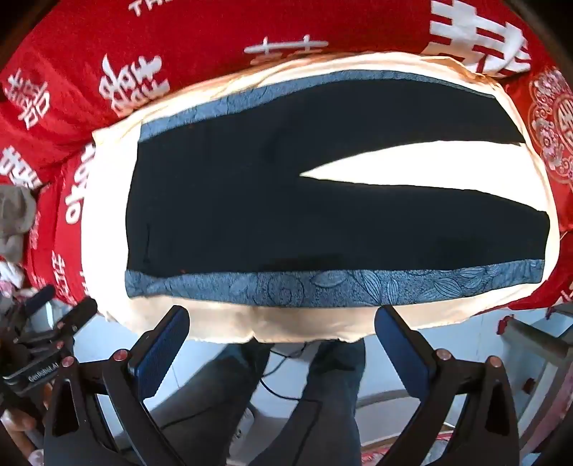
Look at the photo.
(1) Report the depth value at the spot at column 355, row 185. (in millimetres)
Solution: Roughly 274mm
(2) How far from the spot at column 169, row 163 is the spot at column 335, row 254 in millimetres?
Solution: Roughly 307mm
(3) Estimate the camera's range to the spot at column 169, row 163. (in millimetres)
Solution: Roughly 333mm
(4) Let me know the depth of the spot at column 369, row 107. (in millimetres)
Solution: Roughly 271mm
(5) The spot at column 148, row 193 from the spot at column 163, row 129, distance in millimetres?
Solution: Roughly 132mm
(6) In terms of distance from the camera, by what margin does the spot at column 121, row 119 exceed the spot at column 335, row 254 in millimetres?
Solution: Roughly 107mm
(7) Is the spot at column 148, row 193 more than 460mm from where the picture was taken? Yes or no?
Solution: No
